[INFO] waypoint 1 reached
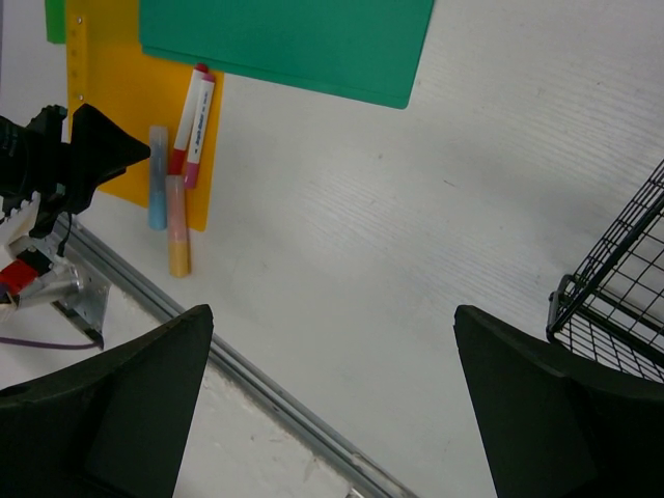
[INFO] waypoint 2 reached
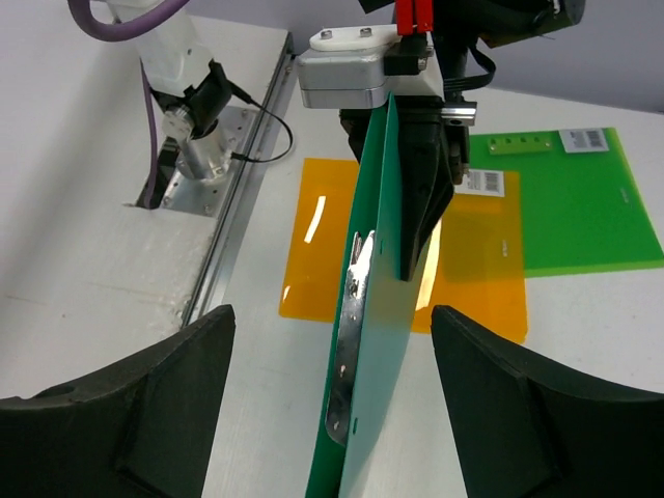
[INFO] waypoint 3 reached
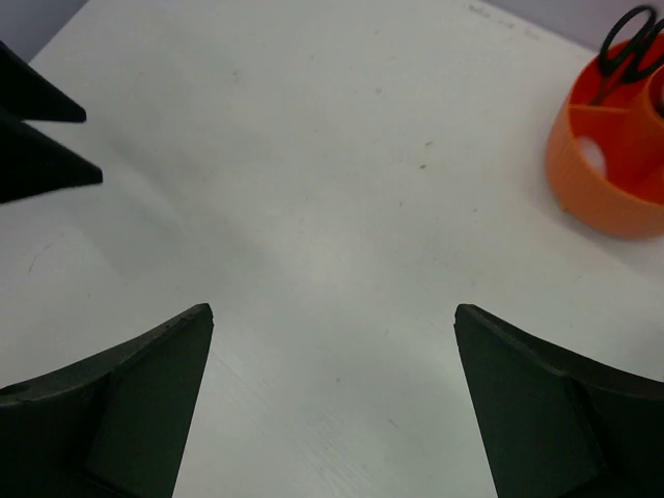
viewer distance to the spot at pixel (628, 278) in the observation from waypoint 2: 54.4 cm.
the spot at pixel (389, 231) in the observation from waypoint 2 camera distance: 23.0 cm.
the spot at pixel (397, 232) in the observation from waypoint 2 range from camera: 26.0 cm.
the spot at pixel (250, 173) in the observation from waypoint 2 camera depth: 61.1 cm.
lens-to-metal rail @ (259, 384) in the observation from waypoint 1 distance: 45.8 cm.
